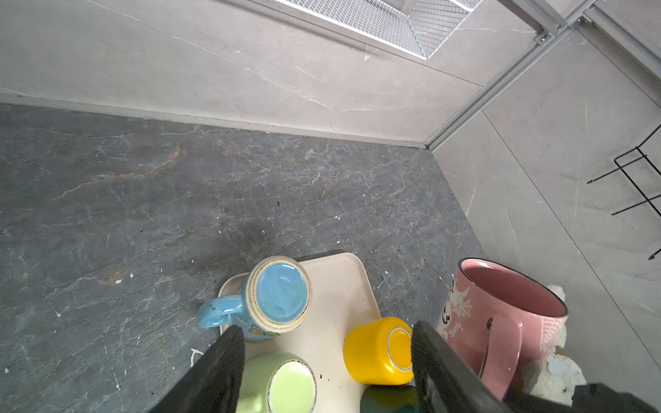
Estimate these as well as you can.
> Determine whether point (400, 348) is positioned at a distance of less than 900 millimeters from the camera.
yes
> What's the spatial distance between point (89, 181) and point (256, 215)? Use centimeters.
24 centimeters
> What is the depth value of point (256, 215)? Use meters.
Estimated at 0.47 meters.
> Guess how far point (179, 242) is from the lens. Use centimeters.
The depth is 39 centimeters.
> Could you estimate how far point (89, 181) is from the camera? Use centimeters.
37 centimeters.
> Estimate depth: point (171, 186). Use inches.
Looks like 17 inches.
